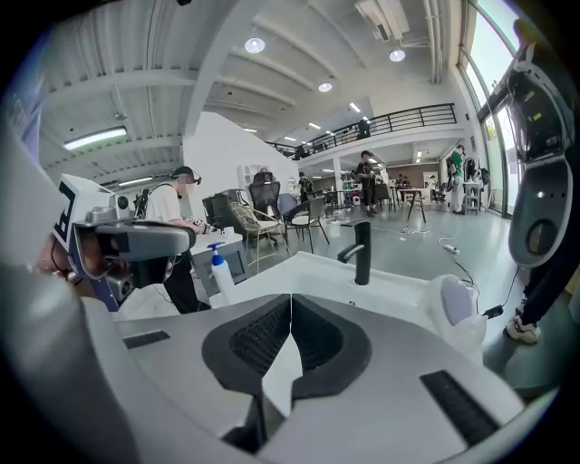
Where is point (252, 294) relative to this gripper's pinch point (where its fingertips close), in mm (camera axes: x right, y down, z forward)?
(-106, 141, 264)

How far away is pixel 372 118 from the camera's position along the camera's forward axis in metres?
3.890

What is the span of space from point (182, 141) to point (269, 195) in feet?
7.782

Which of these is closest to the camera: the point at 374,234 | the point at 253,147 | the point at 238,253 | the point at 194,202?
the point at 238,253

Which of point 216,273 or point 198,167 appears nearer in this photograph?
point 216,273

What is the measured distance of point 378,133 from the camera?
3936mm

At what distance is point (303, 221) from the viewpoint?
65.02 inches

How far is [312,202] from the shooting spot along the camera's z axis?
1.512 meters

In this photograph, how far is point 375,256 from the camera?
148.5 centimetres

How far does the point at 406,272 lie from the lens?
3.476 ft

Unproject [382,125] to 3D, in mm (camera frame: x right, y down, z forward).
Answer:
(3281, -3702, 3704)

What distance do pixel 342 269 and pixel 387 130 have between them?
5988mm

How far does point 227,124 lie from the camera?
3.105 meters

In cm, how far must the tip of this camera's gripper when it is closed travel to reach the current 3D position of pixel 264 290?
32.1

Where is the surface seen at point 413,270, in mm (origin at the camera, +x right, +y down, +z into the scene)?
(1181, 405, 1041)

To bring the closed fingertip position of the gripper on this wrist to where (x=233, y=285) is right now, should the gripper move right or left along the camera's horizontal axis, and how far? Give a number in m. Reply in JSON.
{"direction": "left", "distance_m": 0.148}

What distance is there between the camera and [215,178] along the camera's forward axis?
297.4 centimetres

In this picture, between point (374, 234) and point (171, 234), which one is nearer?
point (171, 234)

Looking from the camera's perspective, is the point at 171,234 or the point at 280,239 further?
the point at 280,239

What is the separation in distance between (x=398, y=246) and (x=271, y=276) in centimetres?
180.1

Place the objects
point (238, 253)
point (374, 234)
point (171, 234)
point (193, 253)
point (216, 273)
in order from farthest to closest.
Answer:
point (374, 234)
point (238, 253)
point (193, 253)
point (216, 273)
point (171, 234)

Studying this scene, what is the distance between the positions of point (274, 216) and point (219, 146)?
8.472ft

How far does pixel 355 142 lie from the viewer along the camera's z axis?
4601 mm

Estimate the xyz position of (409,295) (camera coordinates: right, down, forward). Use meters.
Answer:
(0.281, 0.161, 0.250)

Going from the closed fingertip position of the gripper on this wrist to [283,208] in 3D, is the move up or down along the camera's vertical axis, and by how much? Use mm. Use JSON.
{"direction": "up", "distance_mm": 405}

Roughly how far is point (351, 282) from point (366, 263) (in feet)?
0.256

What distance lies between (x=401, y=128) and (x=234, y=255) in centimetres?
604.2
